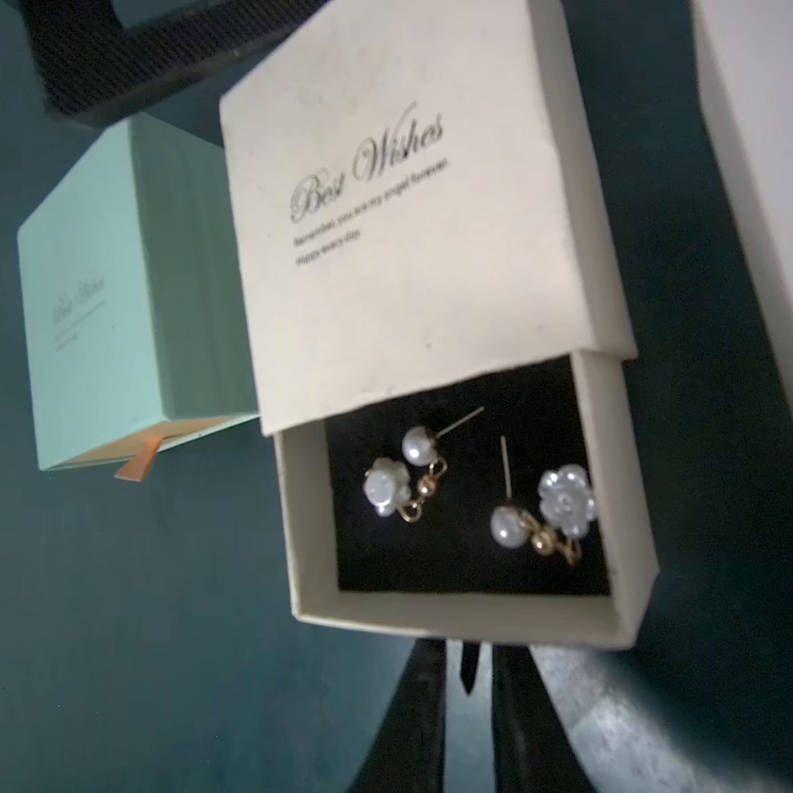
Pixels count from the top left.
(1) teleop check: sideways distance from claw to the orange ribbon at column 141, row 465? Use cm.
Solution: left: 11.8
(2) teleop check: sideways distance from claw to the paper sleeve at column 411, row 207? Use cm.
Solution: left: 1.3
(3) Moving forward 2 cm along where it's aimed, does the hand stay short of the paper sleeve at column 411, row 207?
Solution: yes
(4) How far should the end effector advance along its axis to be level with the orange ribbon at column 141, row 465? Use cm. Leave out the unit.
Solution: 7.2
